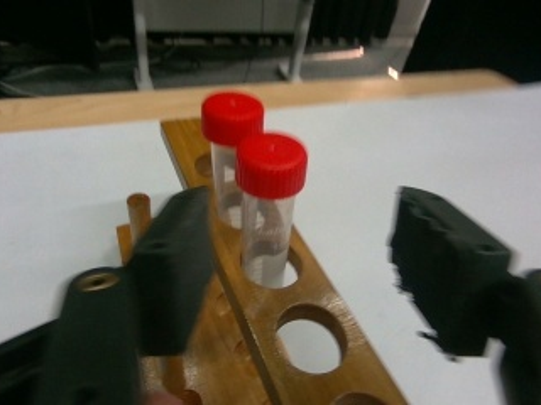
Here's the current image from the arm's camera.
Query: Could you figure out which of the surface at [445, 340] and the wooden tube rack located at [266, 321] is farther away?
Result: Between the surface at [445, 340] and the wooden tube rack located at [266, 321], the object deeper in the scene is the wooden tube rack located at [266, 321].
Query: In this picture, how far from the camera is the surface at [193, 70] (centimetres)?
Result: In this image, the depth of the surface at [193, 70] is roughly 185.5 cm.
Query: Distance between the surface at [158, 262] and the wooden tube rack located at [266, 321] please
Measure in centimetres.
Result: As the crow flies, the surface at [158, 262] to the wooden tube rack located at [266, 321] is 5.6 cm.
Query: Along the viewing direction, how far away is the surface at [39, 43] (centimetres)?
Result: The z-distance from the camera to the surface at [39, 43] is 152.3 cm.
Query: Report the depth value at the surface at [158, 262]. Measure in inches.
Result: The estimated depth of the surface at [158, 262] from the camera is 2.8 in.
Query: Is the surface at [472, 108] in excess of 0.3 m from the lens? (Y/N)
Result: Y
